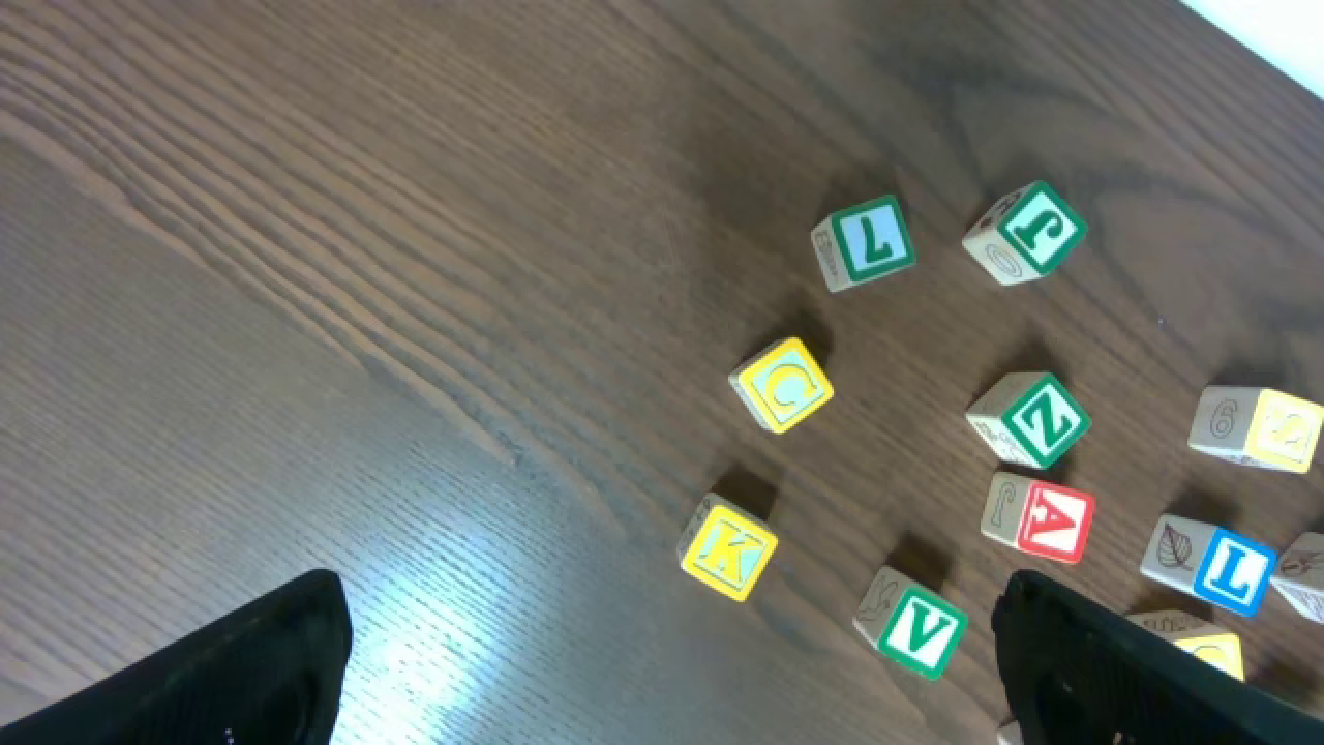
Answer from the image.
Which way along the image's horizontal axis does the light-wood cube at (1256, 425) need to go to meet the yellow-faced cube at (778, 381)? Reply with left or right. Left.
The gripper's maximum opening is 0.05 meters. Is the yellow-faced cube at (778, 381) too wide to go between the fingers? No.
